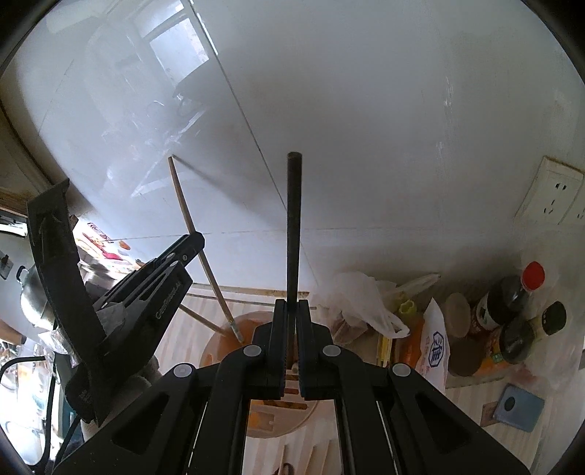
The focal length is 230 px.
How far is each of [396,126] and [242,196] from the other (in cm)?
14.6

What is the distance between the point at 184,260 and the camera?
172mm

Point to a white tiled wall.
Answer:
[366, 109]

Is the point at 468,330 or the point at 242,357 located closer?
the point at 242,357

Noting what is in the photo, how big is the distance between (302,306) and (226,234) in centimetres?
18.5

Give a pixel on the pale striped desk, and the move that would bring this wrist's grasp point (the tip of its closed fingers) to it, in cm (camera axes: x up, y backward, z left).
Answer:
(182, 325), offset (-15.3, -35.6, 27.3)

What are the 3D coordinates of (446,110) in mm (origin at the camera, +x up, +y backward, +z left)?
(85, -95, -95)

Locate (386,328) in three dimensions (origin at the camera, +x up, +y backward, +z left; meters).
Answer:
(-0.082, -0.208, -0.097)

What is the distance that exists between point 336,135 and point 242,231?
161mm

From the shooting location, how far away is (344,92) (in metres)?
0.11

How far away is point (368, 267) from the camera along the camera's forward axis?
0.875 feet

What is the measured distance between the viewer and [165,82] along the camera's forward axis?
10.9 centimetres

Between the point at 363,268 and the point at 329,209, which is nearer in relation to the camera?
the point at 329,209

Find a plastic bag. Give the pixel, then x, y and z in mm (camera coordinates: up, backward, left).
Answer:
(362, 295), at (-52, -237, -77)

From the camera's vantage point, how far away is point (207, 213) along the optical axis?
0.24m

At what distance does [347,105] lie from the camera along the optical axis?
0.375ft

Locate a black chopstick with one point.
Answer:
(293,227)

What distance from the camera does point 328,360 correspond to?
0.228 ft

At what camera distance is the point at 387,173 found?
5.94 inches

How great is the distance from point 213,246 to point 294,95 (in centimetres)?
23.7

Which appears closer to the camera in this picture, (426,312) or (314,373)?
(314,373)
